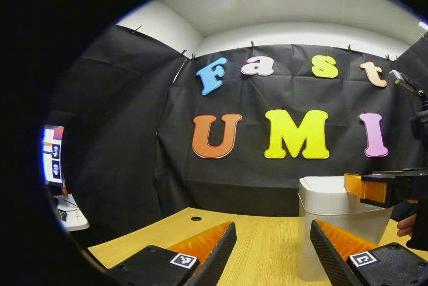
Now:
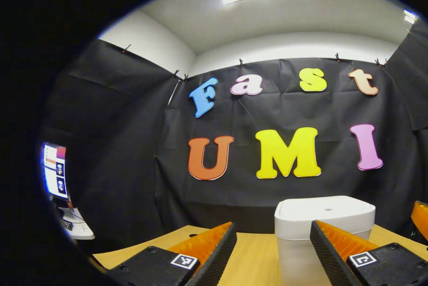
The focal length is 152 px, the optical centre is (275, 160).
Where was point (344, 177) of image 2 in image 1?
[352, 162]
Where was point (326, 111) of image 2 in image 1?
[337, 97]
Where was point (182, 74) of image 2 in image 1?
[189, 53]
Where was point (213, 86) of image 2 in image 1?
[222, 65]
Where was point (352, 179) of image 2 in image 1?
[360, 164]
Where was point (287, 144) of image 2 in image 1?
[297, 125]
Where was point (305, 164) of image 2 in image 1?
[314, 146]
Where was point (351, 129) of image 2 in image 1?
[360, 116]
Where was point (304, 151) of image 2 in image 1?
[313, 133]
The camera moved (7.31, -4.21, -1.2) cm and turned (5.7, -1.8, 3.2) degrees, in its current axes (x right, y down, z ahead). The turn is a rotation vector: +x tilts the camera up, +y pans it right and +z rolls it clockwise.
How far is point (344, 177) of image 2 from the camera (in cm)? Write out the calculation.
In image 1: (352, 162)
Lens distortion: too large to triangulate
Depth ≈ 79.0 cm
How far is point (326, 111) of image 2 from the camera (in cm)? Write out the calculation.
In image 1: (337, 97)
Lens distortion: too large to triangulate
Depth ≈ 88.8 cm
